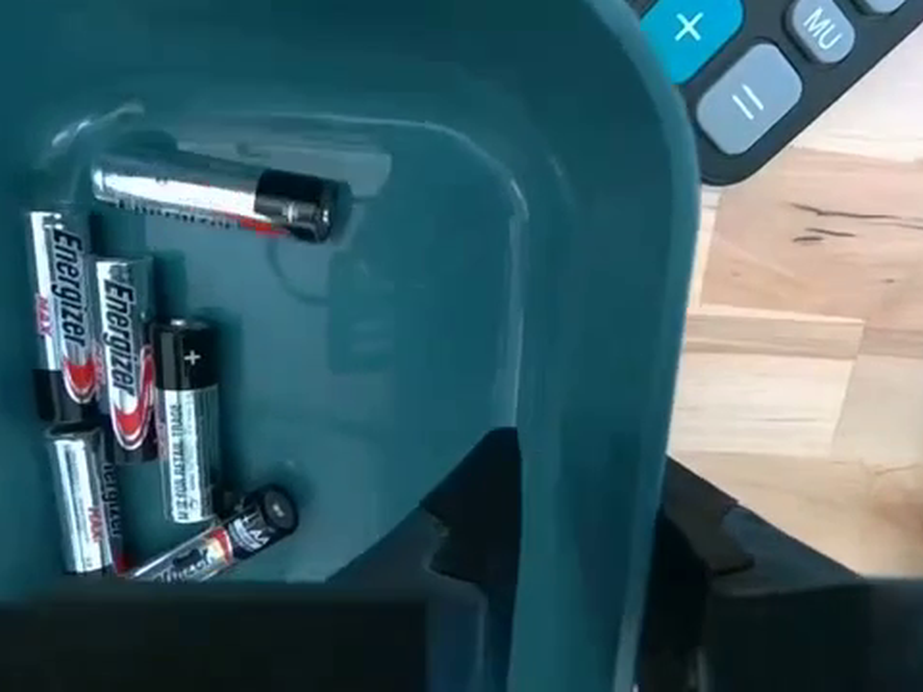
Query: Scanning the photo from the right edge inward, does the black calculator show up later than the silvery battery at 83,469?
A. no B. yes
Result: A.
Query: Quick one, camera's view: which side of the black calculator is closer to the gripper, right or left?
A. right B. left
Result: B.
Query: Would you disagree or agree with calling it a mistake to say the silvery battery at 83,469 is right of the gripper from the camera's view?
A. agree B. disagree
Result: A.
